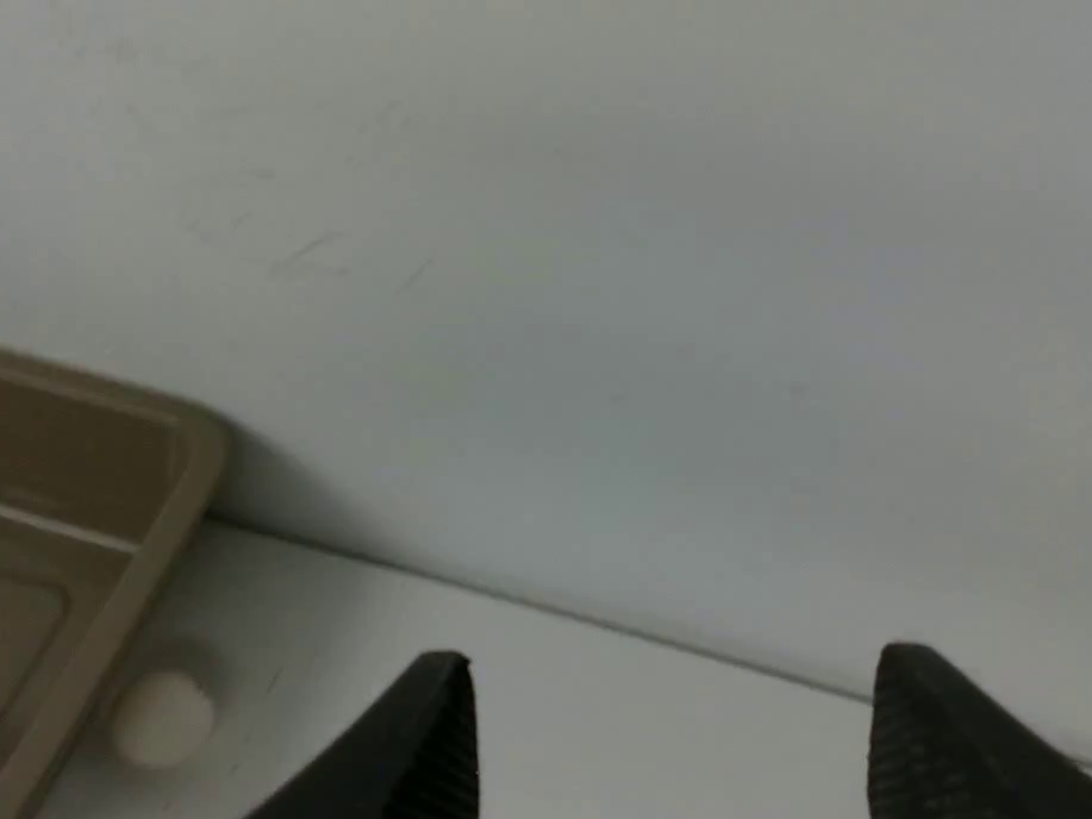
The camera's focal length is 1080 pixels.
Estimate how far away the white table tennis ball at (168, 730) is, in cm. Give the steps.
Physical span ≈ 4.1 cm
Endpoints: (127, 689), (192, 754)
Span in pixels = √((192 - 127)² + (754 - 689)²) = 92 px
Depth = focal length × physical span / span in pixels = 1080 × 4.1 / 92 = 48.1 cm
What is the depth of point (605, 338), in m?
0.40
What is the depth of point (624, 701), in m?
0.52
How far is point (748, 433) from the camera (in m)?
0.42
